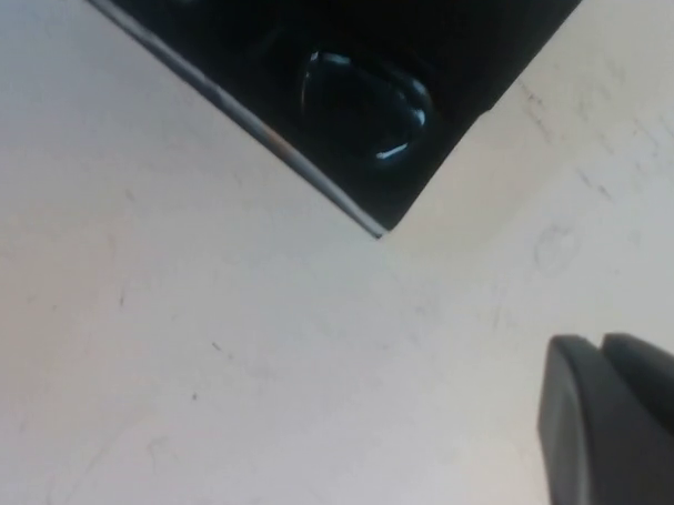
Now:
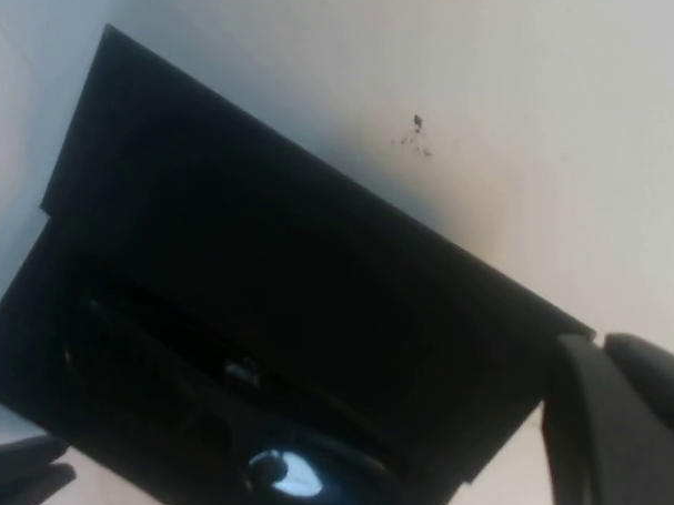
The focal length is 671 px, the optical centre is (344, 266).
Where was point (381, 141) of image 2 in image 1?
out of view
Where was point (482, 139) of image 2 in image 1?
out of view
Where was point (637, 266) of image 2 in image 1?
[612, 6]
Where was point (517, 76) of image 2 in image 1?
out of view
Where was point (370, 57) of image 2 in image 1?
out of view
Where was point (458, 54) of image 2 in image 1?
out of view
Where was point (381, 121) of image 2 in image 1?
out of view
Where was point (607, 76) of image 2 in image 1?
out of view
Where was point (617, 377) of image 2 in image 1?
on the gripper
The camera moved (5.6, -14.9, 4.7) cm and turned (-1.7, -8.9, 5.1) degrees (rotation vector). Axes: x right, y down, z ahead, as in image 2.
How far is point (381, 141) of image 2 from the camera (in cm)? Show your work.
Match in image 1: out of view, so can't triangulate
Depth ≈ 25.8 cm
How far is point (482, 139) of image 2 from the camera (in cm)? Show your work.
Match in image 1: out of view, so can't triangulate
Depth ≈ 25.6 cm
